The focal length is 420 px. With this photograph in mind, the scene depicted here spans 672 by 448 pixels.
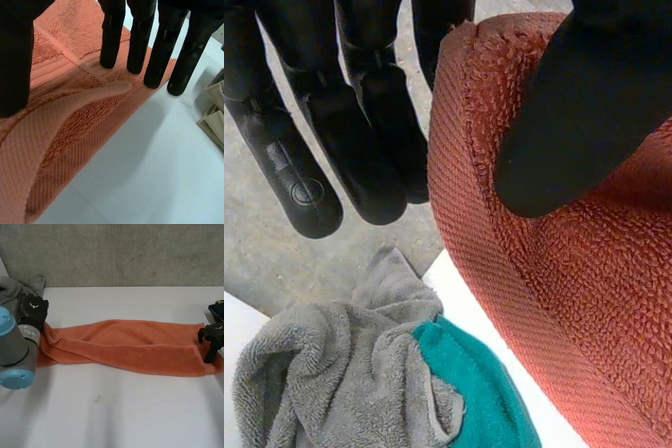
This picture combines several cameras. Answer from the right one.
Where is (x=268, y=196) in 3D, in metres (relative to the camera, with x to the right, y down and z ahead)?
(-0.251, -0.039, 0.569)

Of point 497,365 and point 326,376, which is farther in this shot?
point 326,376

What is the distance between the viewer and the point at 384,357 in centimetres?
35.0

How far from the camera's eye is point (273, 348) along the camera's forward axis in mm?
351

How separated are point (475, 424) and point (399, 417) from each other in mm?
62

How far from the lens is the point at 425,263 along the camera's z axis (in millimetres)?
628

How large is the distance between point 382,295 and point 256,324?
184mm

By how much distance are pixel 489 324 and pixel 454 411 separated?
0.320 feet

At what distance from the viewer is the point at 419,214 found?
0.61m

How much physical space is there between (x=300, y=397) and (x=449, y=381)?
0.14 m

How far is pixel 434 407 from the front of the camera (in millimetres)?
294

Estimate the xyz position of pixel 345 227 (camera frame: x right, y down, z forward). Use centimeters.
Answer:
(-14.9, 0.5, 59.6)

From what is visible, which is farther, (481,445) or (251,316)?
(251,316)

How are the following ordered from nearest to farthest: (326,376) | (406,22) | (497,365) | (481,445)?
1. (481,445)
2. (497,365)
3. (326,376)
4. (406,22)

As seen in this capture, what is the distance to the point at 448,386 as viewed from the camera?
311mm

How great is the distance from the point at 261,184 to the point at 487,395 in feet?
1.43

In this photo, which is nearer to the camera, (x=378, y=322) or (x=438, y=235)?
(x=378, y=322)

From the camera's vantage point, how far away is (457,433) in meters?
0.27

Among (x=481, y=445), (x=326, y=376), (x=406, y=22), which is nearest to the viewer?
(x=481, y=445)

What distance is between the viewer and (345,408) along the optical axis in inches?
13.02

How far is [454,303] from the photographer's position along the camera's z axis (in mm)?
470

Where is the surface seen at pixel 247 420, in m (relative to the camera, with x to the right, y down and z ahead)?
(-0.169, 0.167, 0.340)

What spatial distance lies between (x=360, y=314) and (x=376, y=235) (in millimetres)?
173
